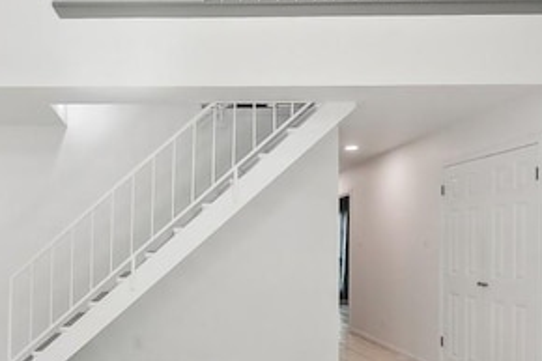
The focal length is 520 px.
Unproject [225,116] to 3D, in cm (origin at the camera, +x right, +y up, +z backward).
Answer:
(-50, 63, -538)

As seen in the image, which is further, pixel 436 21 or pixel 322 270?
pixel 322 270

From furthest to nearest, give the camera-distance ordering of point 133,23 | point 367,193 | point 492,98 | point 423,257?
point 367,193 > point 423,257 > point 492,98 > point 133,23

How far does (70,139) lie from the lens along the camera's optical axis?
16.6 feet

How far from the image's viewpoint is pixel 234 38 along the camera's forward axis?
3.93 metres

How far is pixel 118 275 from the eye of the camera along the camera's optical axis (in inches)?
182

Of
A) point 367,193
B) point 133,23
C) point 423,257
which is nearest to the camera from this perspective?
point 133,23

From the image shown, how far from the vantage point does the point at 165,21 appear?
12.7 ft

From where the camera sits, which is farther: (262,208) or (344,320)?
(344,320)

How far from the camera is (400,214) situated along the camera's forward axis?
21.8 feet

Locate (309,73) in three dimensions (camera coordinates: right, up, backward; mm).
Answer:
(239, 753, -3976)

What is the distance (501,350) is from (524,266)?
2.51 ft

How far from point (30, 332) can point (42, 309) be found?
259 mm

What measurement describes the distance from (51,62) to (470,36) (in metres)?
3.02

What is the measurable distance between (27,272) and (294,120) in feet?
9.69

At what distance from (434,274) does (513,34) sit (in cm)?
256

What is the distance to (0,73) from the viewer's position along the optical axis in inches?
142

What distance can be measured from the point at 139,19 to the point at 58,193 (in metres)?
2.08

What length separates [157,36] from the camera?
3.85 m

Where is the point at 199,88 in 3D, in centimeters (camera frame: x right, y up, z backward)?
(-56, 67, -393)

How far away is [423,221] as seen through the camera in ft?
19.9

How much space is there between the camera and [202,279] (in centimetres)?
511

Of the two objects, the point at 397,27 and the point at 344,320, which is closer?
the point at 397,27
